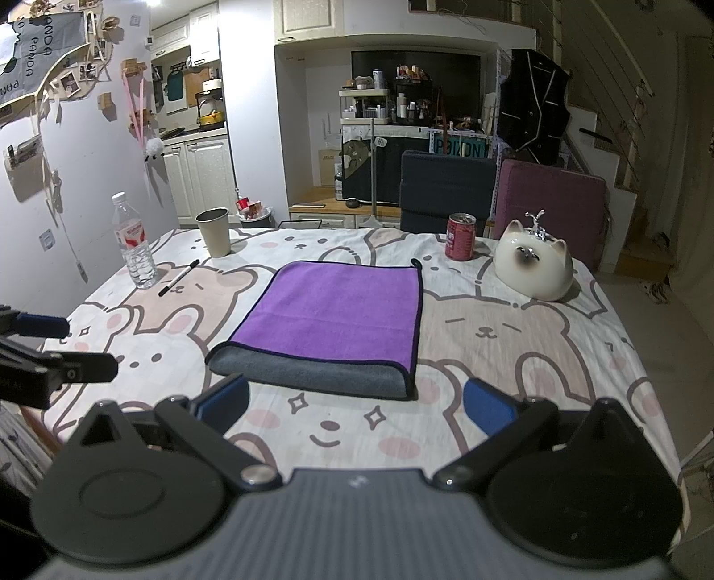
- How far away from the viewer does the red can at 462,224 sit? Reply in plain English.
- Around 64.8 cm.
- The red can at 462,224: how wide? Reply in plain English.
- Probably around 6.0 cm.
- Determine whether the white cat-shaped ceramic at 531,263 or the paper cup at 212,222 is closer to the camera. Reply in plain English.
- The white cat-shaped ceramic is closer to the camera.
